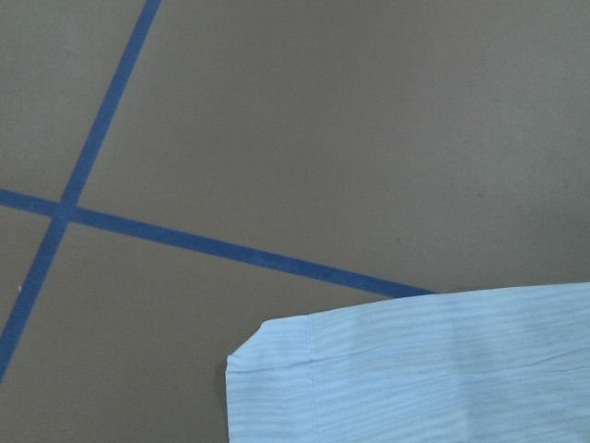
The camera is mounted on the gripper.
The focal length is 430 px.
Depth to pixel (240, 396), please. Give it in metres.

0.235 metres

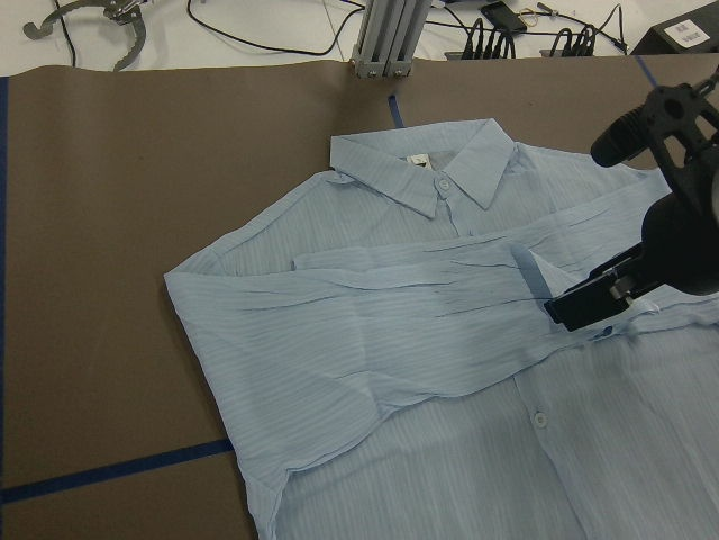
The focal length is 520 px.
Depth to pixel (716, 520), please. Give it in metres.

0.451 metres

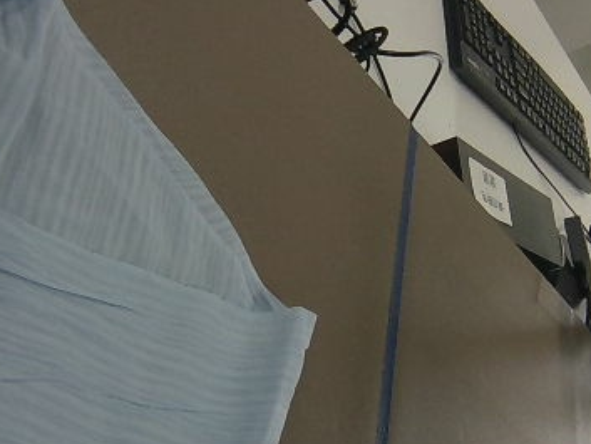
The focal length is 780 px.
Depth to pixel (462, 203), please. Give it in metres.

0.583 metres

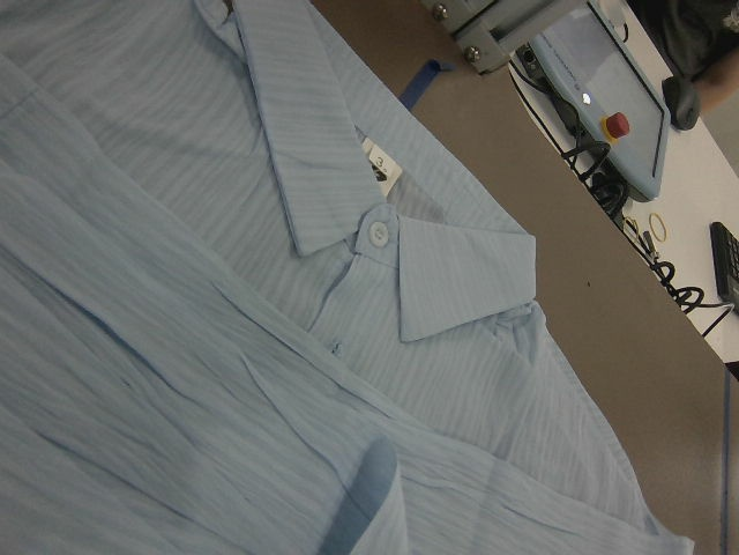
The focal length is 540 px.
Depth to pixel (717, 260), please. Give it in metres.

0.852 metres

